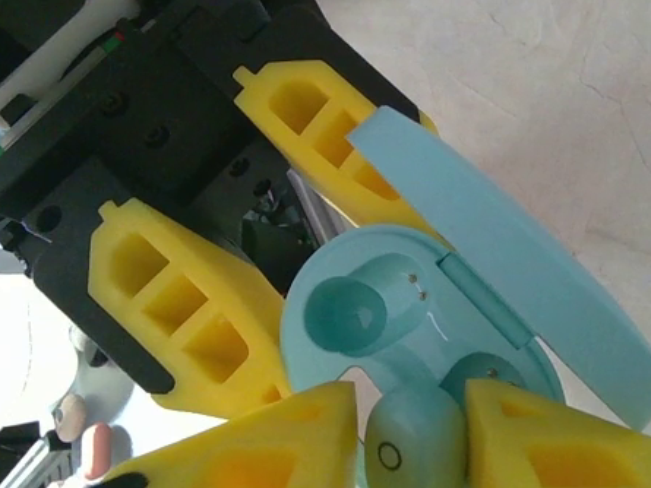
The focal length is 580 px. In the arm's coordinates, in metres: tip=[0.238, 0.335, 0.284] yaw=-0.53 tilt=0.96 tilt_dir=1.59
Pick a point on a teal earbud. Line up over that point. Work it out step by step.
Teal earbud: pixel (416, 449)
Where the gripper would land: (410, 411)
Offset right in the picture ≈ 0.008 m
Offset up in the picture ≈ -0.004 m
Picture right, in the arm's axes = (cos(yaw), sin(yaw)) = (cos(-0.53), sin(-0.53)) = (0.863, -0.506)
Picture up, in the arm's axes = (-sin(yaw), cos(yaw)) = (0.506, 0.863)
Move = offset right × picture right + offset up × picture up = 0.008 × (0.863, -0.506) + (-0.004) × (0.506, 0.863) = (0.005, -0.008) m
Goal = tip + move = (0.238, 0.335) + (0.005, -0.008) = (0.243, 0.327) m
Distance to move = √(0.005² + (-0.008)²) = 0.009 m
Lined up to begin with (within 0.02 m)? 0.009 < 0.02, so yes
